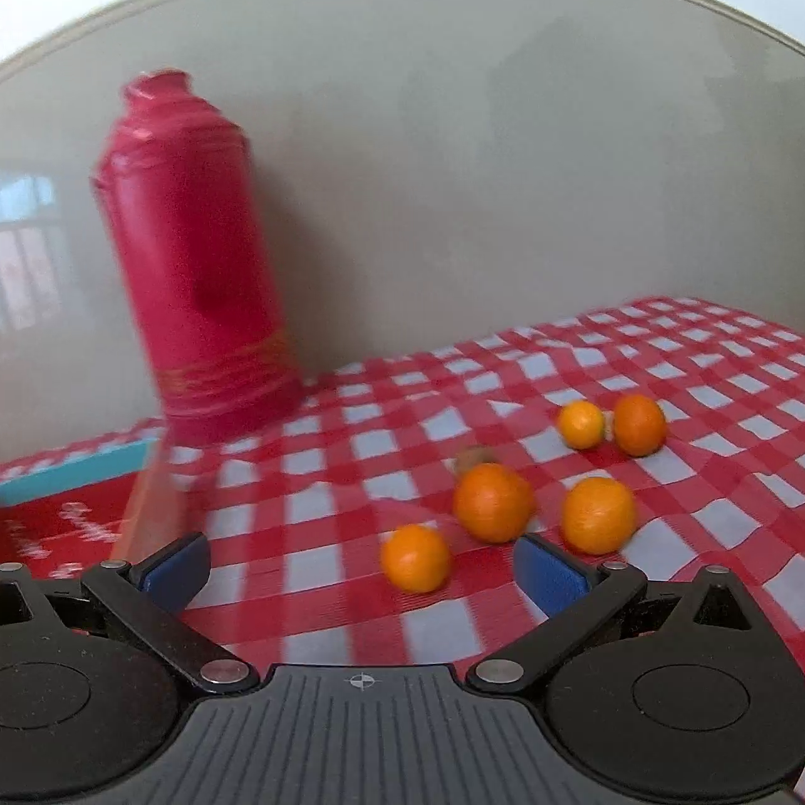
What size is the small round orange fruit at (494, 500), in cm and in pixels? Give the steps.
Physical span: about 3.7 cm
Edge pixels: (473, 536), (512, 470)
Apparent span = sqrt((512 - 473)^2 + (536 - 470)^2) = 77 px
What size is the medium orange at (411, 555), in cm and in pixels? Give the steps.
Physical span: about 3.3 cm
Edge pixels: (391, 534), (441, 585)
Apparent span = sqrt((441 - 391)^2 + (585 - 534)^2) = 71 px
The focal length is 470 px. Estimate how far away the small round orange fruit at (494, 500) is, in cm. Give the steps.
Depth = focal length * physical span / apparent span = 470 * 3.7 / 77 = 22.6 cm
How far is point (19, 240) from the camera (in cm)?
43.7
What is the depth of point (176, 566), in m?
0.11
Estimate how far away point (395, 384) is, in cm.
45.7
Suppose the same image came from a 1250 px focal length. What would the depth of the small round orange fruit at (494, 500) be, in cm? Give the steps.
Depth = focal length * physical span / apparent span = 1250 * 3.7 / 77 = 60.1 cm
